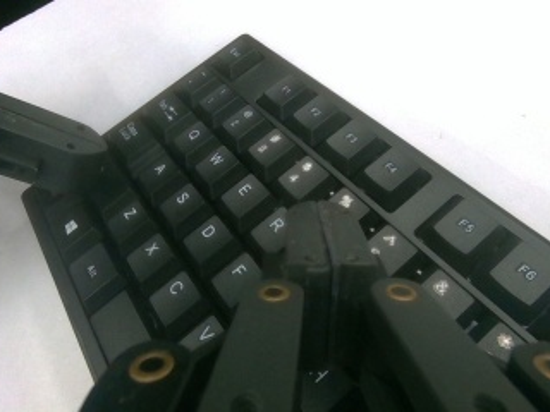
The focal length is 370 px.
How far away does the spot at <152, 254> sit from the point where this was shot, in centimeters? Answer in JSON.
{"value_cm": 12.8}
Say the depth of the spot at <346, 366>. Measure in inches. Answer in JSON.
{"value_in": 3.1}
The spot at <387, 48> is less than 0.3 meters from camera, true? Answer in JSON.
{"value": true}
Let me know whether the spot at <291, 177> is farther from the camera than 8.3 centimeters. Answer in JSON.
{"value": true}
